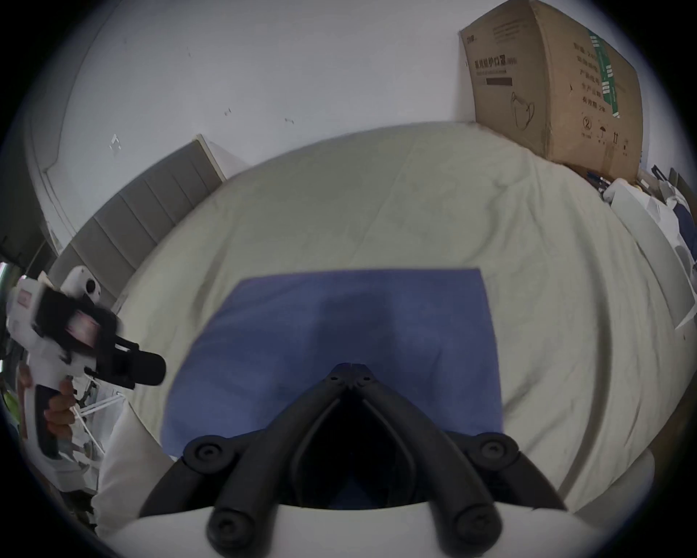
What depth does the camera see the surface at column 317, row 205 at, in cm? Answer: about 34.2 centimeters
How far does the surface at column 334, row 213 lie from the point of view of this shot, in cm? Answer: about 30.4 centimeters
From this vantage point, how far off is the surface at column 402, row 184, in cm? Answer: about 31.6 centimeters
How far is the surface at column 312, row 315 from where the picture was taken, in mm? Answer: about 178 millimeters
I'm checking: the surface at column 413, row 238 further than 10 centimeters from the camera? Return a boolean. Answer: true
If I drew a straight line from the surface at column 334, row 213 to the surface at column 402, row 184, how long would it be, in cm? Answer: about 12.5 centimeters
